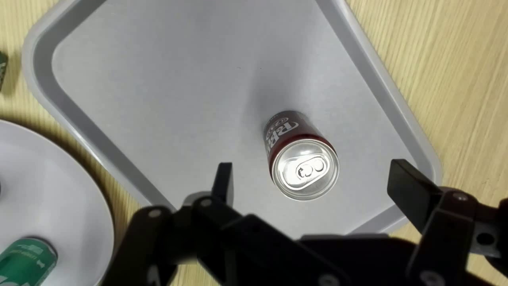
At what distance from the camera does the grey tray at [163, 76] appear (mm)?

309 mm.

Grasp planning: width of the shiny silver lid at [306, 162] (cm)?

5.3 cm.

